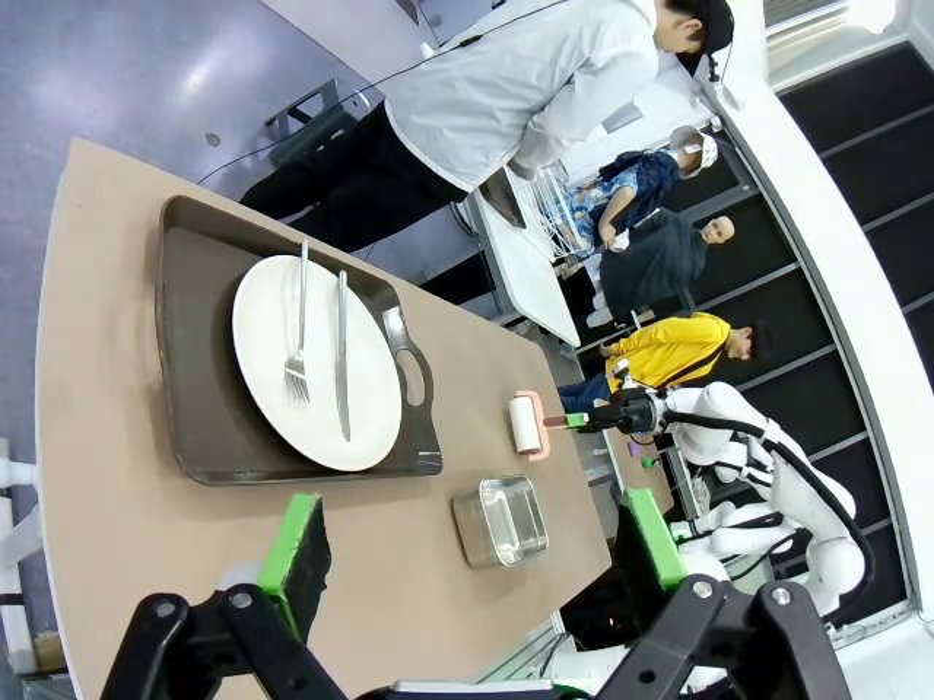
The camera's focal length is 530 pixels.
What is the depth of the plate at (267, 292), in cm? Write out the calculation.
Actual size ≈ 24.9 cm
Edge pixels: (265, 260), (368, 466)
Size in pixels = √((368 - 265)² + (466 - 260)²) = 230 px
Depth = focal length × actual size / size in pixels = 530 × 24.9 / 230 = 57.4 cm
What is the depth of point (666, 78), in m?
3.620
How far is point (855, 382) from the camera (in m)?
3.058
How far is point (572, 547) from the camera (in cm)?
101.1
